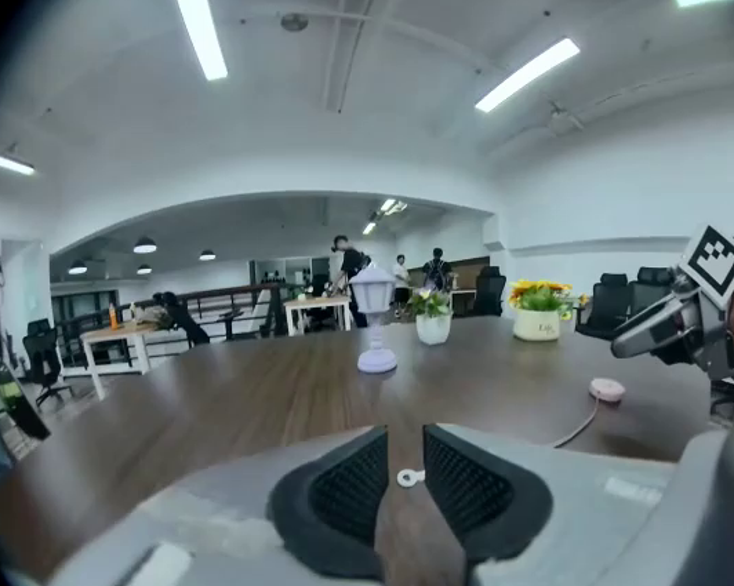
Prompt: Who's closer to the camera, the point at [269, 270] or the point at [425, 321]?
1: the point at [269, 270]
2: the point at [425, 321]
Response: 2

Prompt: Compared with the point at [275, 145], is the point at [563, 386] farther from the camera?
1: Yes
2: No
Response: 2

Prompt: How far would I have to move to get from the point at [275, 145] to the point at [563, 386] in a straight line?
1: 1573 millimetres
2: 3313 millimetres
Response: 2

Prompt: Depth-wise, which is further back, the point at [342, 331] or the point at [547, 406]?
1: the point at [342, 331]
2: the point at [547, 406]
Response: 1

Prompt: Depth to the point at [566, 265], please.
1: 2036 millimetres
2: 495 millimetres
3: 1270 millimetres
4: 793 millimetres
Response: 1

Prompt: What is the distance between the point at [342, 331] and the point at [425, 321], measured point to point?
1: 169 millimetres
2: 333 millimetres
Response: 2

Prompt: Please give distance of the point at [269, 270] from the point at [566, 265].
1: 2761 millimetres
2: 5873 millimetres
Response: 2

